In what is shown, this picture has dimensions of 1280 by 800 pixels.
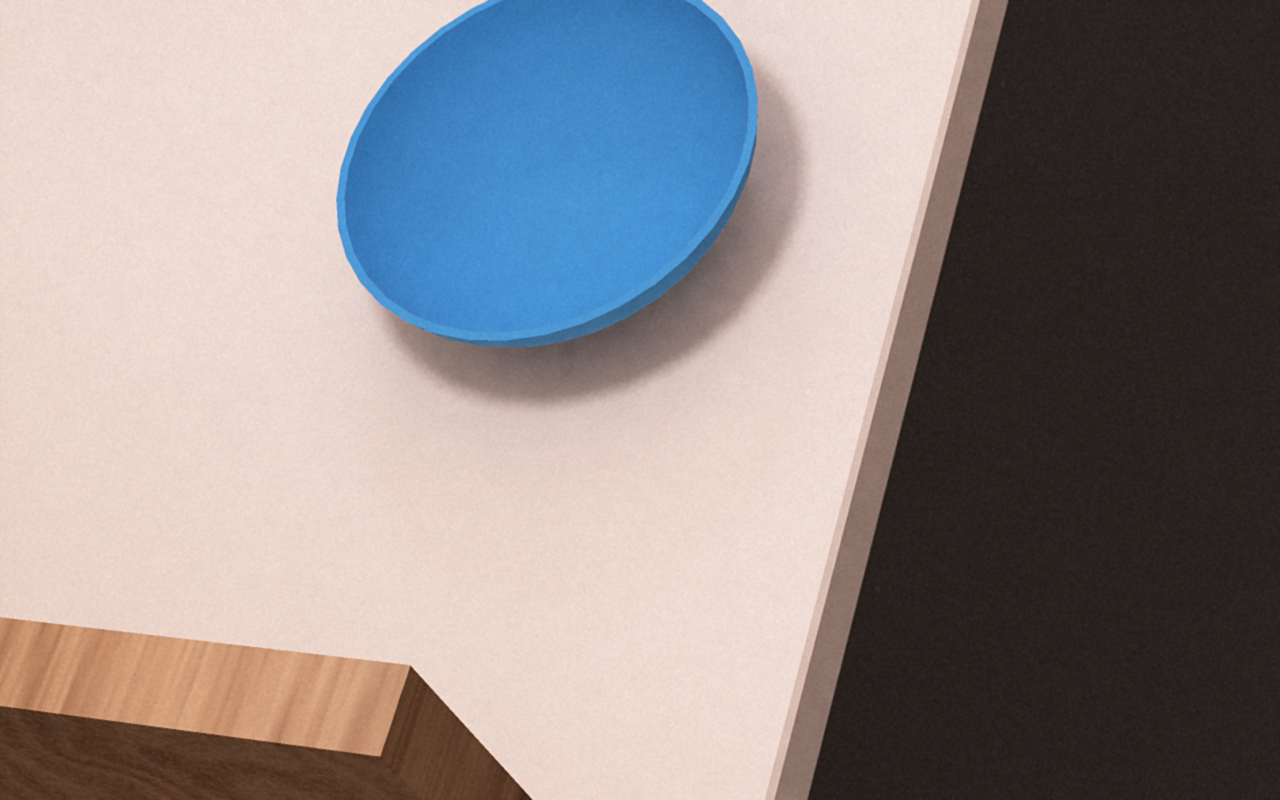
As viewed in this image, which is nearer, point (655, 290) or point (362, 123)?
point (655, 290)

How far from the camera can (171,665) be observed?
0.56m

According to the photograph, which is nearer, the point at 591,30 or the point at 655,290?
the point at 655,290

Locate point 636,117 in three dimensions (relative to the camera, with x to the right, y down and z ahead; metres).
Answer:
(-0.001, -0.094, 0.901)

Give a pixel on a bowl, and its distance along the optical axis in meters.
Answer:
(547,166), 0.903 meters

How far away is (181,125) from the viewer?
0.98 meters

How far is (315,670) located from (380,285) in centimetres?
32.6

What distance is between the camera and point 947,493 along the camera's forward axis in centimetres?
150.5

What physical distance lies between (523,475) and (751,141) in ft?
0.41

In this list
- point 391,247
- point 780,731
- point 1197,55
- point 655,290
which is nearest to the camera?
point 780,731

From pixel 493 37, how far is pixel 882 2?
0.13 m

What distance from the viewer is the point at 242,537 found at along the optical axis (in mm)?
869

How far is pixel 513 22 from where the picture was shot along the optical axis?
2.981ft

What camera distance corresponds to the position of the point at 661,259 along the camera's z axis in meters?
0.86

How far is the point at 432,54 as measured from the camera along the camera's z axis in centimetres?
90.6

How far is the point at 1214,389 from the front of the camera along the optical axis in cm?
148.3

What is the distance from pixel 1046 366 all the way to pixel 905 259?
703mm

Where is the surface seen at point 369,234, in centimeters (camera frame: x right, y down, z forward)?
(-8.8, -5.4, 88.2)
